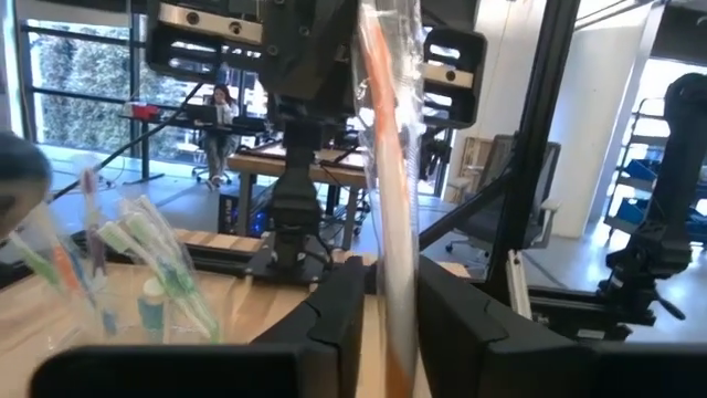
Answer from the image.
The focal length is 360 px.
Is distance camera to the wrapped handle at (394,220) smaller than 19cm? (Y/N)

Y.

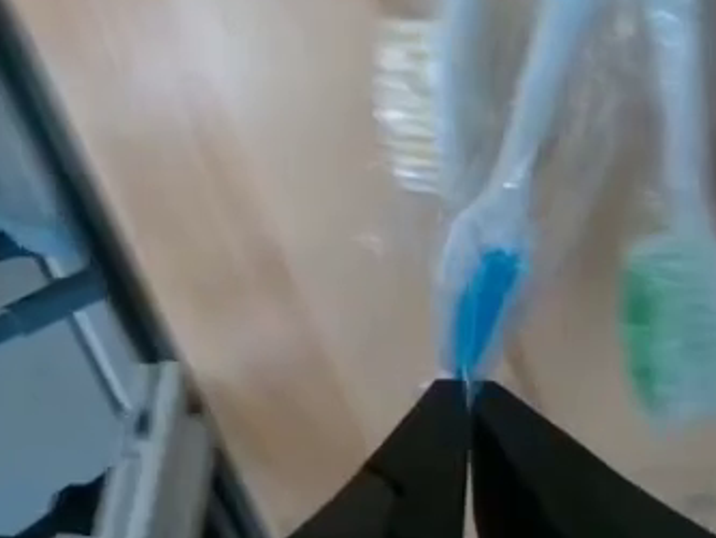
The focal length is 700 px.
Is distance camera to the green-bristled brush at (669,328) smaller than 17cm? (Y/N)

Y.

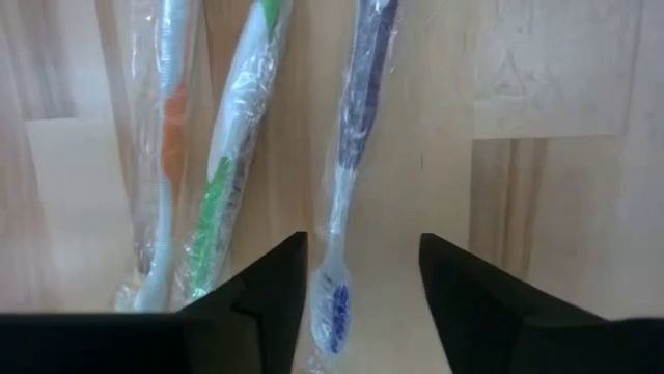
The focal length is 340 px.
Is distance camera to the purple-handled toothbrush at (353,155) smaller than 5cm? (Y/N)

N.

